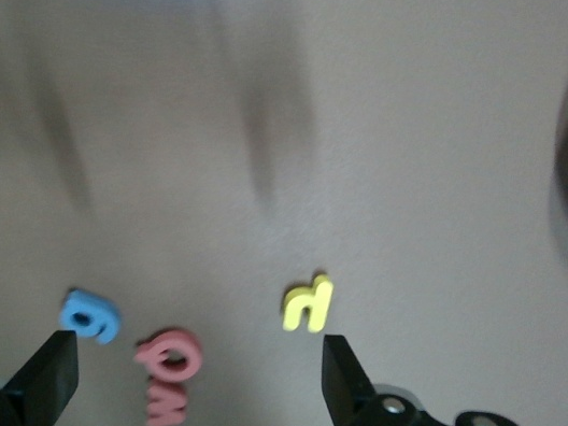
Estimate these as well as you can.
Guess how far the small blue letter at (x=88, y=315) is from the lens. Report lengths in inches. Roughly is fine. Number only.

10

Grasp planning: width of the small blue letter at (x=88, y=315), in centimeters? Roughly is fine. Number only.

3

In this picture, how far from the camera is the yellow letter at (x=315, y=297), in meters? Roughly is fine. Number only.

0.23

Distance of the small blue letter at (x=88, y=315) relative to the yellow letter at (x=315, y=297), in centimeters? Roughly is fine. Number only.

13

